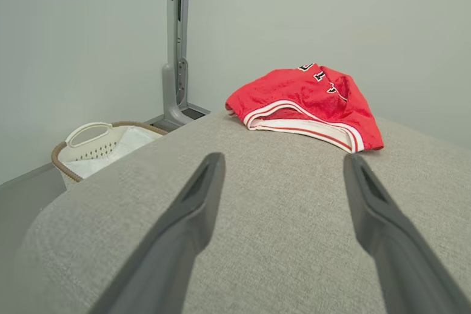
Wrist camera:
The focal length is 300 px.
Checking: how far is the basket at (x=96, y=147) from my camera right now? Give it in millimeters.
Close to 727 millimeters.

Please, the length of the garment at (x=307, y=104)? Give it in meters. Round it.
Roughly 0.21 meters.

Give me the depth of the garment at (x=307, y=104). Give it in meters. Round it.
0.45 meters from the camera.

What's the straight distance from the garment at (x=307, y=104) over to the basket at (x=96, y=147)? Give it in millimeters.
It comes to 570 millimeters.

